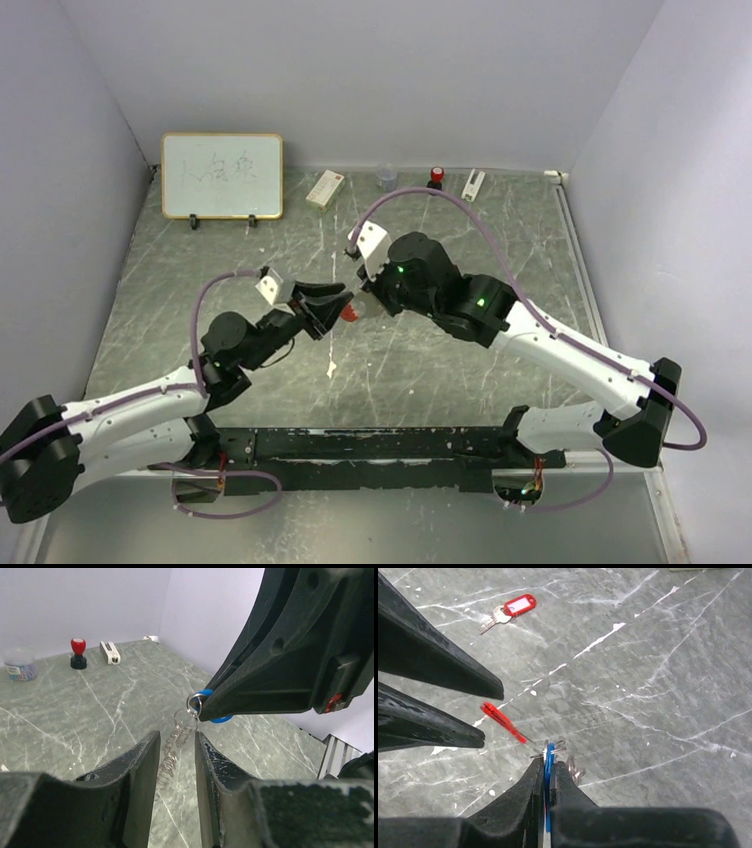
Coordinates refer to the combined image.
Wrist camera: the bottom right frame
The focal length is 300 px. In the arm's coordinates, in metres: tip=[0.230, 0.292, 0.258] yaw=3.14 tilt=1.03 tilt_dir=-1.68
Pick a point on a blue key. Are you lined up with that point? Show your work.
Blue key: at (550, 757)
Going straight down, the gripper lands at: (527, 767)
Gap right in the image ≈ -0.005 m, ignoring height (the point only appears right of the landing spot because of the viewpoint)
Gap up in the image ≈ 0.002 m
Image right, in the arm's axes = (cos(yaw), sin(yaw)) = (cos(3.14), sin(3.14)) = (-1.000, 0.002)
Image up, in the arm's axes = (-sin(yaw), cos(yaw)) = (-0.002, -1.000)
Move = gap right · image right + gap up · image up = -0.005 · (-1.000, 0.002) + 0.002 · (-0.002, -1.000) = (0.005, -0.002) m
Target = tip + move = (0.230, 0.292) + (0.005, -0.002) = (0.235, 0.290) m
Length of the move = √(0.005² + (-0.002)²) = 0.005 m
Lined up (within 0.02 m)? 0.005 < 0.02, so yes
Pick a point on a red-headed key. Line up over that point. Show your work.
Red-headed key: at (509, 611)
Going straight down, the gripper lands at: (527, 767)
Gap right in the image ≈ -0.029 m
Gap up in the image ≈ 0.213 m
Image right, in the arm's axes = (cos(yaw), sin(yaw)) = (cos(3.14), sin(3.14)) = (-1.000, 0.002)
Image up, in the arm's axes = (-sin(yaw), cos(yaw)) = (-0.002, -1.000)
Move = gap right · image right + gap up · image up = -0.029 · (-1.000, 0.002) + 0.213 · (-0.002, -1.000) = (0.029, -0.213) m
Target = tip + move = (0.230, 0.292) + (0.029, -0.213) = (0.259, 0.079) m
Length of the move = √(0.029² + (-0.213)²) = 0.215 m
Already lined up (within 0.02 m)? 0.215 ≥ 0.02, so no
